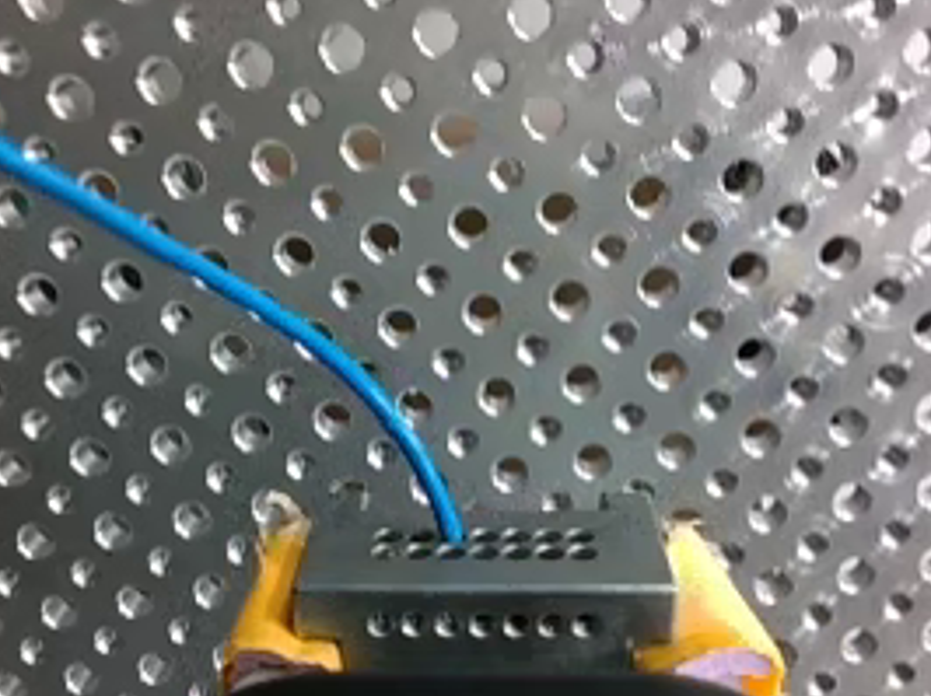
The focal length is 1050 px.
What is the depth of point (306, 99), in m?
0.228
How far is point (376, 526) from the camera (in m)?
0.134
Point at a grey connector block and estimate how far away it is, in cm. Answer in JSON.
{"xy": [547, 596], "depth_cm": 12.1}
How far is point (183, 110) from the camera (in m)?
0.225
